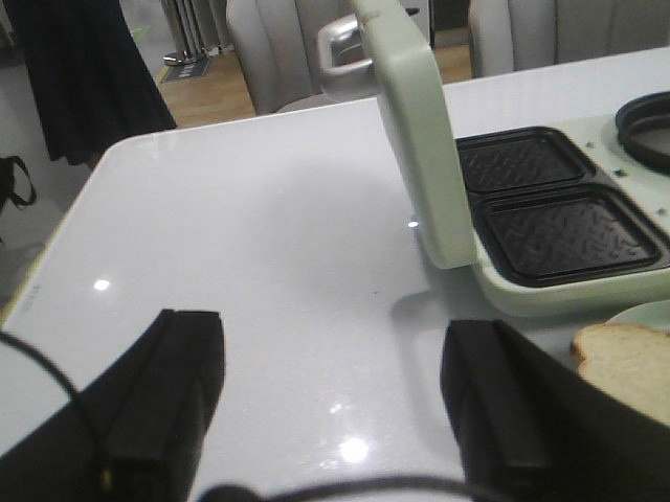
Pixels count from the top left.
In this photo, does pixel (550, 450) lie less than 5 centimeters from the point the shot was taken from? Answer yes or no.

no

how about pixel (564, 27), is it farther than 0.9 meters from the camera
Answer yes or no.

yes

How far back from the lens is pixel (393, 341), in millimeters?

434 millimeters from the camera.

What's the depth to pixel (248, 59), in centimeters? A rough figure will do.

Somewhere near 153 centimeters.

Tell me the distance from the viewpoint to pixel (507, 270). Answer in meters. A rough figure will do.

Depth: 0.40 meters.

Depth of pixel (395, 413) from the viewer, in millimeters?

It's 379 millimeters away.

